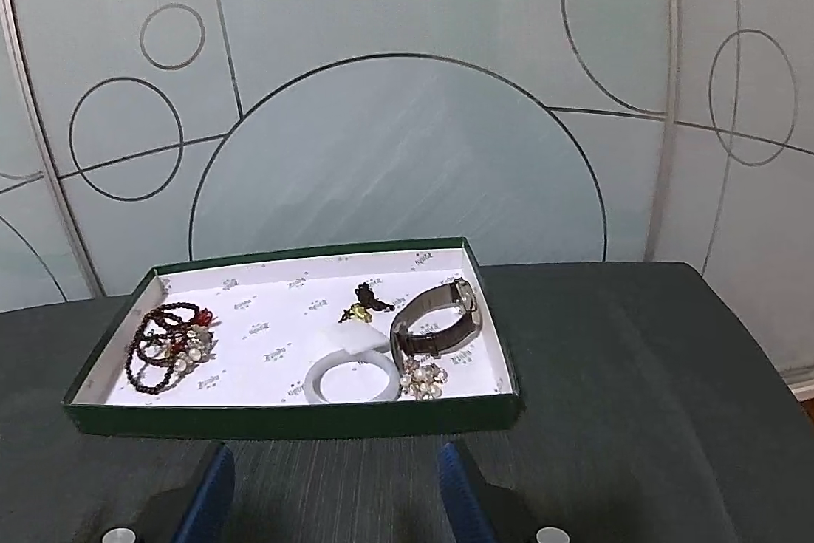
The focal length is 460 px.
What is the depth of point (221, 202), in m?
0.483
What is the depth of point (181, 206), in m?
0.487
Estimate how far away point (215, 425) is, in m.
0.307
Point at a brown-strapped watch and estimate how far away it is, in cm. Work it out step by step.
Location: (450, 295)
Edges: (390, 339), (478, 305)
Size in pixels = √((478 − 390)² + (339 − 305)²) = 94 px
Real size ≈ 7.5 cm
Distance = focal length × real size ÷ size in pixels = 460 × 7.5 ÷ 94 = 36.7 cm
